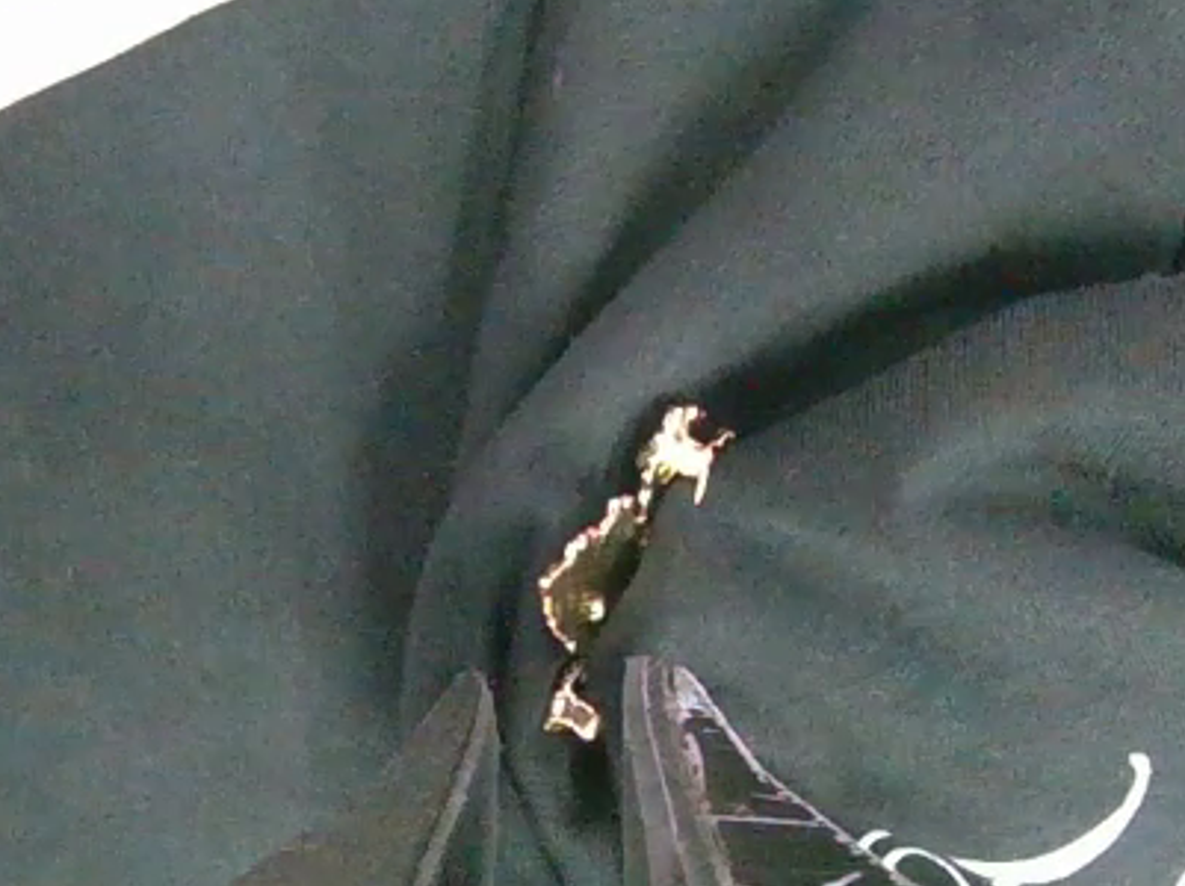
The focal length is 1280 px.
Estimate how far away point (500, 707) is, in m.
0.155
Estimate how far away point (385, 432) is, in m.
0.160
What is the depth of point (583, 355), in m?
0.143
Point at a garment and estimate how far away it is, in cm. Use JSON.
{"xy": [1174, 184], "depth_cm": 14.5}
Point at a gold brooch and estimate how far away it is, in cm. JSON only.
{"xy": [583, 583], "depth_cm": 15.0}
